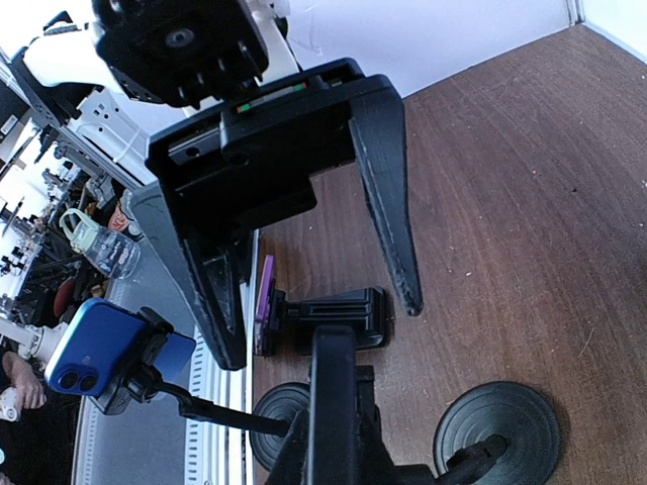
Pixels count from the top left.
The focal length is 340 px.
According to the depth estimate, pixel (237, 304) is 14.6 cm from the camera.
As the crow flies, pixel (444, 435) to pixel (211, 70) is 31.6 cm.
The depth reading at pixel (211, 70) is 8.4 cm.
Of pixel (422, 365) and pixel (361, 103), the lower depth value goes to pixel (361, 103).
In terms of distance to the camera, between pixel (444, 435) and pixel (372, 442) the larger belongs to pixel (444, 435).
